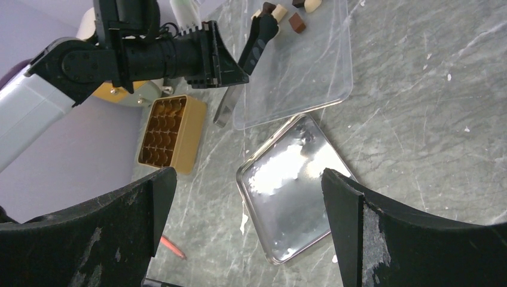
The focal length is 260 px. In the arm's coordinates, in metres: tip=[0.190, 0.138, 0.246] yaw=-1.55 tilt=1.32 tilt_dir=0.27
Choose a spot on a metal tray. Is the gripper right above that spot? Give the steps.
Metal tray: at (278, 176)
Spot straight below the gripper: (387, 207)
Offset right in the picture ~ -0.162 m
Offset up in the picture ~ 0.062 m
Picture right, in the arm's axes = (cos(yaw), sin(yaw)) = (cos(-1.55), sin(-1.55)) = (0.021, -1.000)
Picture up, in the arm's axes = (-sin(yaw), cos(yaw)) = (1.000, 0.021)
Move = offset right * picture right + offset up * picture up = -0.162 * (0.021, -1.000) + 0.062 * (1.000, 0.021) = (0.059, 0.163) m
Target = tip + move = (0.190, 0.138) + (0.059, 0.163) = (0.249, 0.301) m
Distance to move = sqrt(0.059**2 + 0.163**2) = 0.173 m
Lined up (within 0.02 m)? 0.173 >= 0.02, so no
